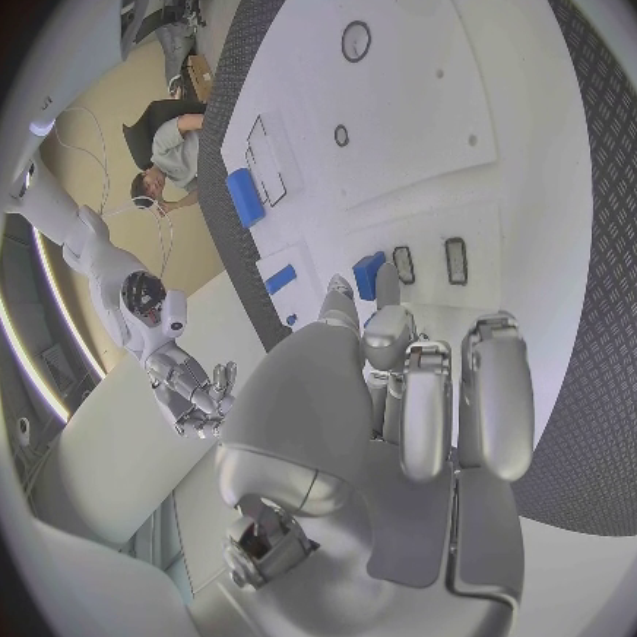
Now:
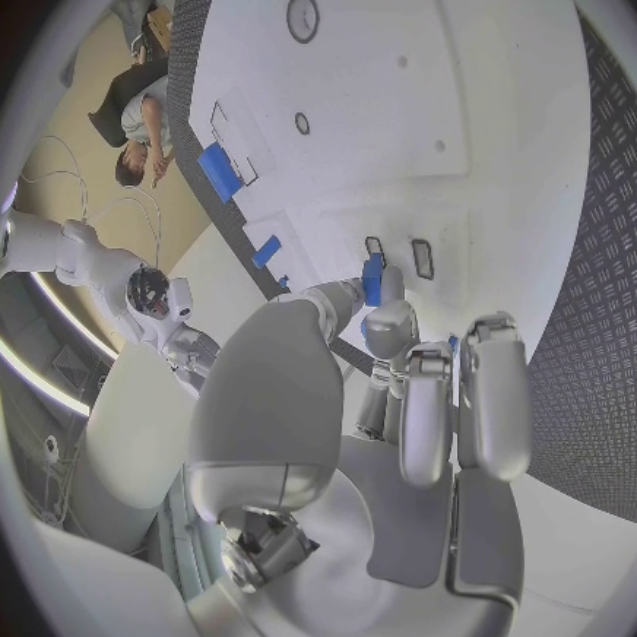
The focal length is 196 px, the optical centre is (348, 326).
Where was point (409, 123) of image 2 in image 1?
[445, 122]
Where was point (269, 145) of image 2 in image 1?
[301, 164]
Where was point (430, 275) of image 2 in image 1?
[463, 280]
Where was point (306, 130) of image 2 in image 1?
[344, 142]
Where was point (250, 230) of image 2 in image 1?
[263, 263]
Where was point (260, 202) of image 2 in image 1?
[280, 229]
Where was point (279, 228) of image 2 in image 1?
[296, 256]
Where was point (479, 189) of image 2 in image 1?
[507, 178]
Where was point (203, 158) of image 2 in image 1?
[231, 180]
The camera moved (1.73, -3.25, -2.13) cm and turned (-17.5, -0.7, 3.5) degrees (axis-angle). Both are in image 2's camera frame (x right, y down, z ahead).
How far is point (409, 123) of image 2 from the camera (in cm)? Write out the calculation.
Same point in image 1: (445, 122)
Lens distortion: too large to triangulate
Estimated depth ≈ 6.2 cm
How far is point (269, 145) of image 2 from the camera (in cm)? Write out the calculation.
Same point in image 1: (301, 164)
Lens distortion: too large to triangulate
Estimated depth ≈ 13.3 cm
